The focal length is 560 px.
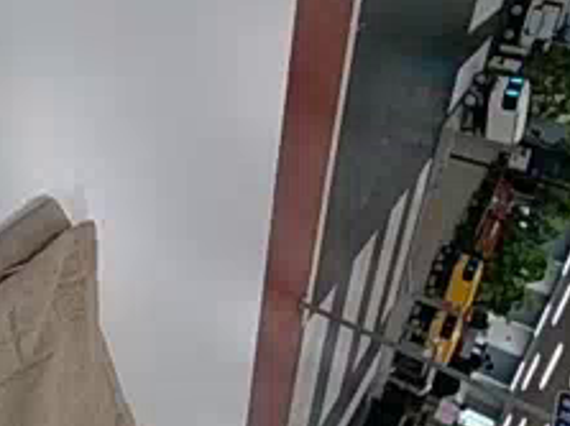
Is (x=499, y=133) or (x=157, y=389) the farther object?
(x=499, y=133)

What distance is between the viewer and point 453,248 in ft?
36.442

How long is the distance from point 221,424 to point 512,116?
721.1 cm

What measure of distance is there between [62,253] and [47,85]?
9.9 cm

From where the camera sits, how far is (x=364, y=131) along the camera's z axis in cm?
390.7

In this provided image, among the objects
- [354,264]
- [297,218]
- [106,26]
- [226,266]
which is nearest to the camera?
[106,26]

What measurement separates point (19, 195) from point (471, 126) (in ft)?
25.710

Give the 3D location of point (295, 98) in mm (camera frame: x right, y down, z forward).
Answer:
(42, -547, 2630)

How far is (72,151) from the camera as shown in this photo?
0.305m

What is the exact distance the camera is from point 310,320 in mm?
4295

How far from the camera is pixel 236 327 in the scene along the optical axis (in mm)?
615

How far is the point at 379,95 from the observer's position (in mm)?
3964

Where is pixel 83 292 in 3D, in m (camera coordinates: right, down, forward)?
(-0.129, 0.051, 0.344)

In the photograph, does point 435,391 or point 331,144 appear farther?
point 435,391

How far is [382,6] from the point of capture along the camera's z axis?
10.963 feet

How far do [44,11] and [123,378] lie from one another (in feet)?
0.986

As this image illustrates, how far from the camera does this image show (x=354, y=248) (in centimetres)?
484.8

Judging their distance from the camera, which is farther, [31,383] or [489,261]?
[489,261]

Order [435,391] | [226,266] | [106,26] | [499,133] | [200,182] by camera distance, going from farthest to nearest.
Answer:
[435,391] > [499,133] > [226,266] > [200,182] > [106,26]

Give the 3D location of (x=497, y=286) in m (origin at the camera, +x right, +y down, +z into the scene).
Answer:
(3.755, 1.309, 10.667)

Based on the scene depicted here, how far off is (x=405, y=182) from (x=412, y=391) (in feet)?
16.062

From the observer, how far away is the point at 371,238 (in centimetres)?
535.9

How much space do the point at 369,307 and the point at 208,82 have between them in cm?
621.7
